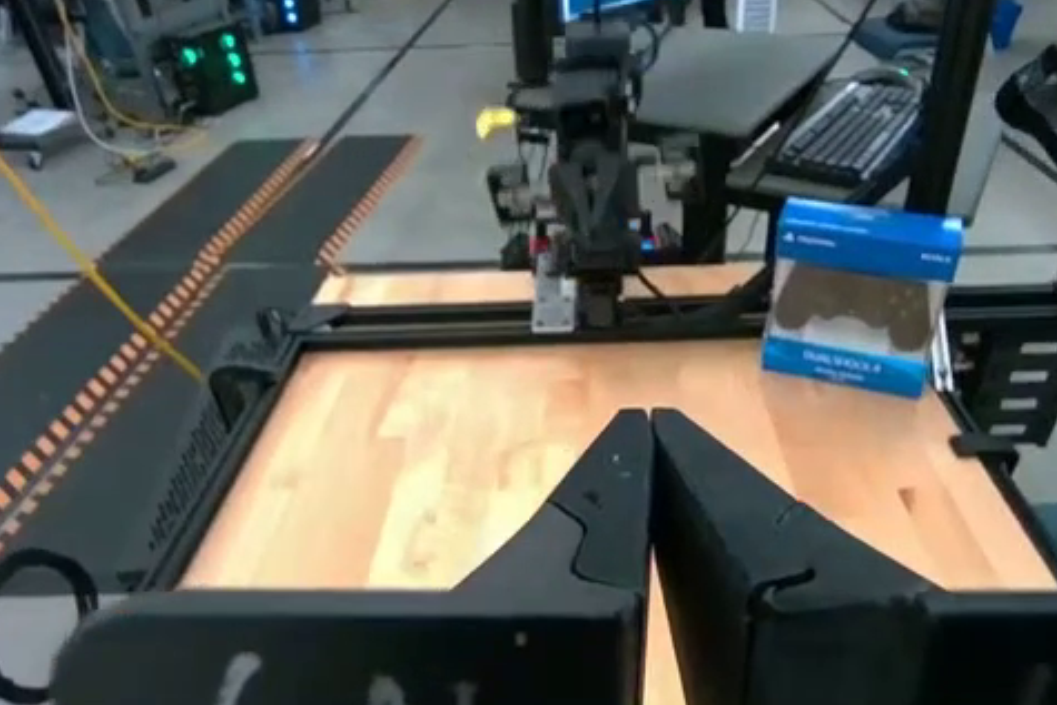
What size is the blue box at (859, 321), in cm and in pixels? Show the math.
Real size ≈ 18.9 cm
Endpoints: (851, 382), (874, 208)
Apparent size = √((874 - 851)² + (382 - 208)²) = 176 px
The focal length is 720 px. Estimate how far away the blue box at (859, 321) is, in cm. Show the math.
Depth = focal length × real size / apparent size = 720 × 18.9 / 176 = 77.3 cm
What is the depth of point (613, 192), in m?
0.591
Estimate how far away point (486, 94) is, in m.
4.626
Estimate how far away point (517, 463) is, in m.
0.710
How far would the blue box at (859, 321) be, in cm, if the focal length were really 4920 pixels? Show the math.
Depth = focal length × real size / apparent size = 4920 × 18.9 / 176 = 528.3 cm
